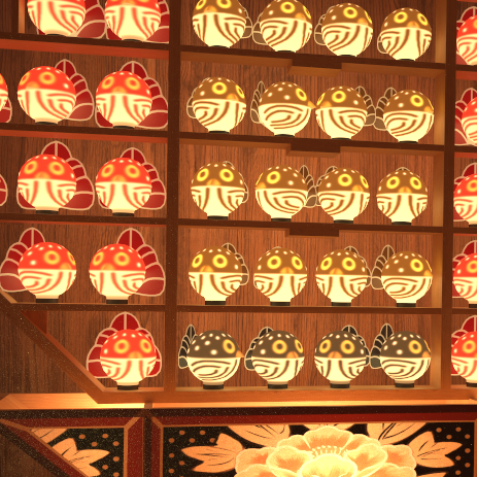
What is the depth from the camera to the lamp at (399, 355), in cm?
249.4
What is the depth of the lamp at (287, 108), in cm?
242.0
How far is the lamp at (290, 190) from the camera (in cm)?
241.9
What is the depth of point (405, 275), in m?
2.418
